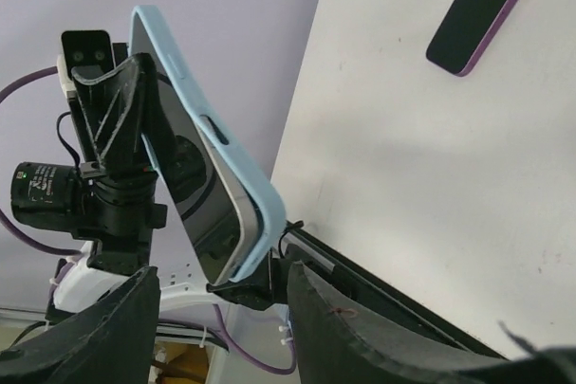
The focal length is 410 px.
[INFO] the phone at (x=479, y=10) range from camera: 0.377 m.
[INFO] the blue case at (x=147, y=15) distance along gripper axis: 0.139 m.
